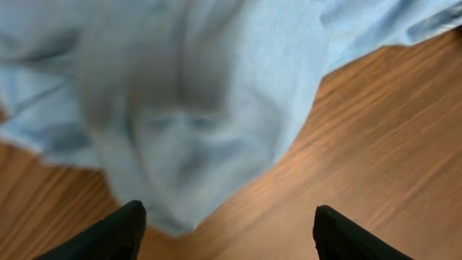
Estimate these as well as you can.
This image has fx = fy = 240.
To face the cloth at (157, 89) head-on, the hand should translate two inches left and one inch up.
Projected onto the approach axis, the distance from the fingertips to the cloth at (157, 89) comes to four inches.
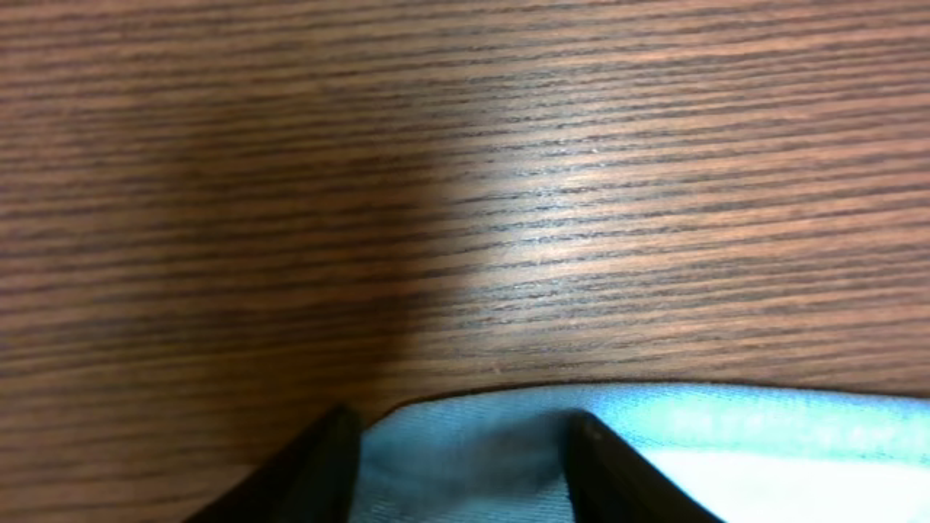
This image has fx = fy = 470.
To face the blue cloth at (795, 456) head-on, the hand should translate three inches right and one inch down.
